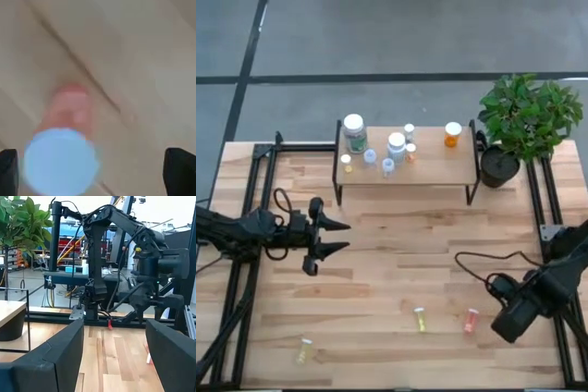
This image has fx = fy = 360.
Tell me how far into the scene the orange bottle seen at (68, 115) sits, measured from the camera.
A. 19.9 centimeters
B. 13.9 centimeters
B
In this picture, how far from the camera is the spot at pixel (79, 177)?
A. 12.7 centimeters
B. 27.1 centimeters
A
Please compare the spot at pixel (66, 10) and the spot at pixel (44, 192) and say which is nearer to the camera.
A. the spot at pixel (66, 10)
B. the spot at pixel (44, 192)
B
